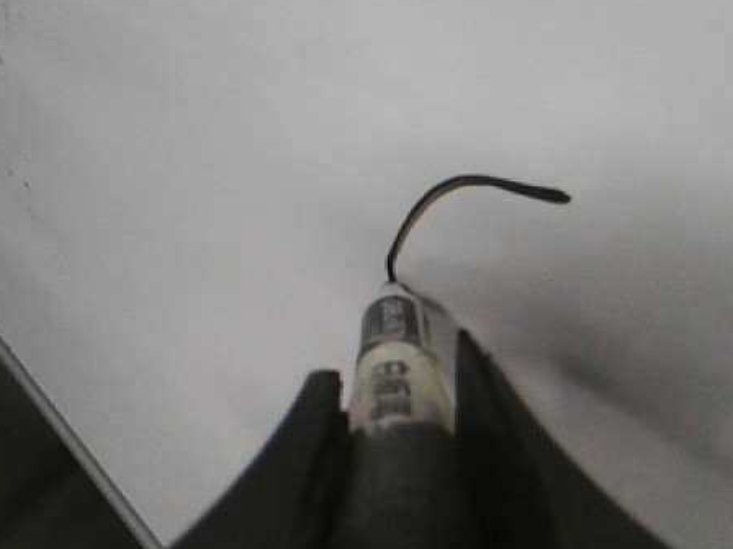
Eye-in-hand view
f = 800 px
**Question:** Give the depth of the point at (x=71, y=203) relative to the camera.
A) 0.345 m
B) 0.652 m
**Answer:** A

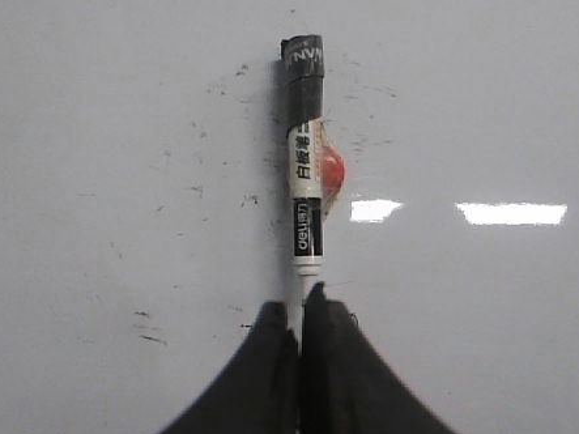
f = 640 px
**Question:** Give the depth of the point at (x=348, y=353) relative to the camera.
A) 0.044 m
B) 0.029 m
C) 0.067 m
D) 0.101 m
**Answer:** D

